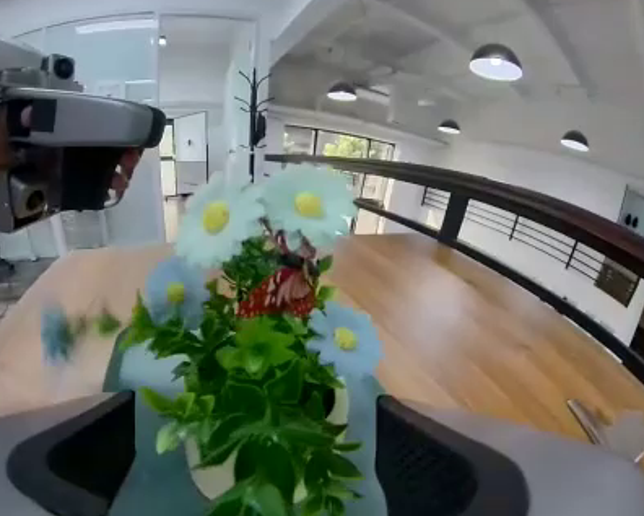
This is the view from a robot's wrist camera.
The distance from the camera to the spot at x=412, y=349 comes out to 298mm.
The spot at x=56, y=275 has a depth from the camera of 260mm.
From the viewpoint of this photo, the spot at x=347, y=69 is 4752mm away.
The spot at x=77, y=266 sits 301mm from the camera.
